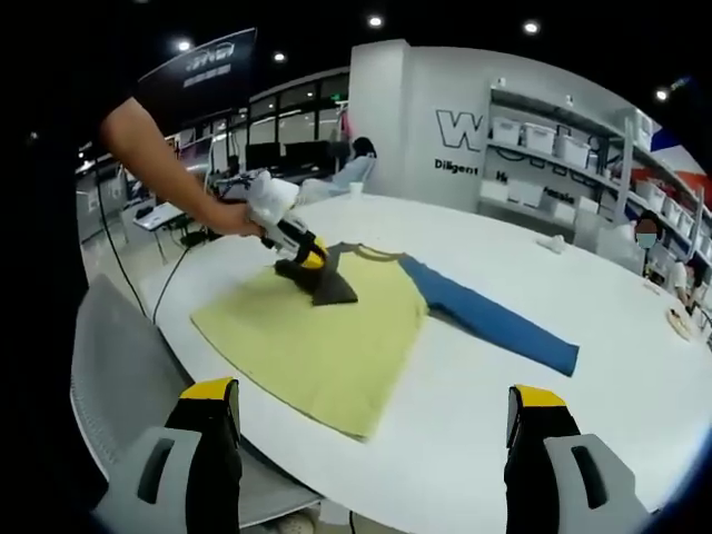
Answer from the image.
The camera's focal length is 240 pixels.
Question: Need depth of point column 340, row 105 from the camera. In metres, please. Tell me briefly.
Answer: About 2.948 m.

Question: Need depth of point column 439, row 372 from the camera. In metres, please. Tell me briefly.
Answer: About 0.285 m.

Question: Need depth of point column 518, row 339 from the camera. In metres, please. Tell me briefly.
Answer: About 0.326 m.

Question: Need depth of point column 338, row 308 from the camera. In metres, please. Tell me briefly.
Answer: About 0.392 m.

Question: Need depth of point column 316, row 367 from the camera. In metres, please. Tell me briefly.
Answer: About 0.284 m.

